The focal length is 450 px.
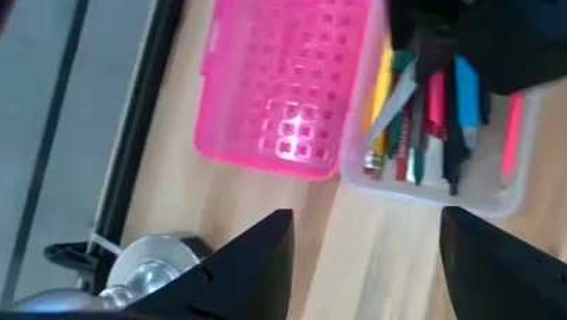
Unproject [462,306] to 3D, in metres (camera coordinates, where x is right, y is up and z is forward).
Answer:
(0.037, -0.030, 0.089)

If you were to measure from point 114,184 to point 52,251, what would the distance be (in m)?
0.094

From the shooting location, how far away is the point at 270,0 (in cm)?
42.8

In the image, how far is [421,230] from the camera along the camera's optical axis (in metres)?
0.344

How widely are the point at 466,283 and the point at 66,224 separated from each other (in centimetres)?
193.0

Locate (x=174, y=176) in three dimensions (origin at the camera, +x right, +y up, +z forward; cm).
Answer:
(-10.9, -1.6, 47.0)

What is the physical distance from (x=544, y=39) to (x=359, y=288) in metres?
0.258

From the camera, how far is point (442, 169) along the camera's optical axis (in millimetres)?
333

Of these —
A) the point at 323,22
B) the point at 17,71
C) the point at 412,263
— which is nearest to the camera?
the point at 412,263

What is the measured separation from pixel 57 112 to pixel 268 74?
171.7 cm

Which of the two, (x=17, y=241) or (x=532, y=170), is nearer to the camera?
(x=532, y=170)

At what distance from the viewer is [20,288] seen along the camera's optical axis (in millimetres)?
1894

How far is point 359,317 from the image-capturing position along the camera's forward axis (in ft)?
1.189

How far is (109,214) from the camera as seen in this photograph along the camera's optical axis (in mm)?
495

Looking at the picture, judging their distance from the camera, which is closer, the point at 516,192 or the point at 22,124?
the point at 516,192

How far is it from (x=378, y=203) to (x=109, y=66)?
5.359 ft

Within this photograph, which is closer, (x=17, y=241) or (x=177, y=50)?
(x=177, y=50)

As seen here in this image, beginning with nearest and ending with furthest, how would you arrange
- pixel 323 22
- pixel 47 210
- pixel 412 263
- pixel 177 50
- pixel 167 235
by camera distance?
pixel 412 263 → pixel 323 22 → pixel 167 235 → pixel 177 50 → pixel 47 210

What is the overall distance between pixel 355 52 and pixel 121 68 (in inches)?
60.04

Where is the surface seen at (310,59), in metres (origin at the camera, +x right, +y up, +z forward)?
(0.025, 0.090, 0.402)

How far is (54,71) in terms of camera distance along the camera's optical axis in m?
1.921

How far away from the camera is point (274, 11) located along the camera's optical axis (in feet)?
1.392

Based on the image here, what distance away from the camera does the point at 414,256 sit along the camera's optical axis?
0.345 metres
